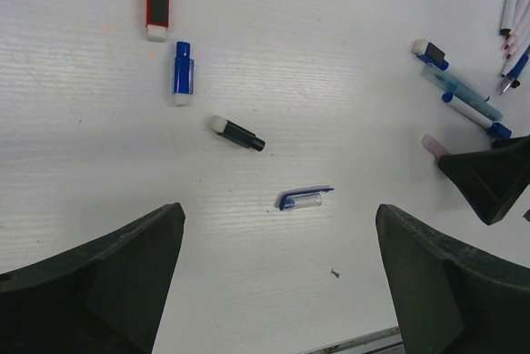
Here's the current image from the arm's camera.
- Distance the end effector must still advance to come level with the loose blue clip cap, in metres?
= 0.085
